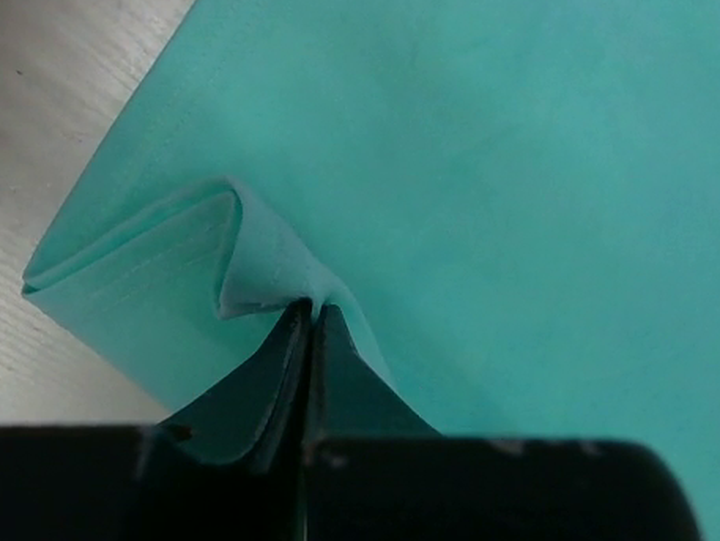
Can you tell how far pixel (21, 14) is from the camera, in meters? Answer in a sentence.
The range from the camera to pixel (21, 14) is 0.173 m.
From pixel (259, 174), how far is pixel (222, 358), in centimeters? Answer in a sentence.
Between pixel (259, 174) and pixel (222, 358), the distance is 6.3 cm.
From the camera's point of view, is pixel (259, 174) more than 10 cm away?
Yes
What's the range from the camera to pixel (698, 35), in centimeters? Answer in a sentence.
The z-distance from the camera to pixel (698, 35) is 24.6 cm.
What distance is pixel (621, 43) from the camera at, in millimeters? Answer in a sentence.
Pixel (621, 43) sits 236 mm from the camera.
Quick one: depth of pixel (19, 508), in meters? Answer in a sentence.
The camera sees pixel (19, 508) at a depth of 0.031 m.
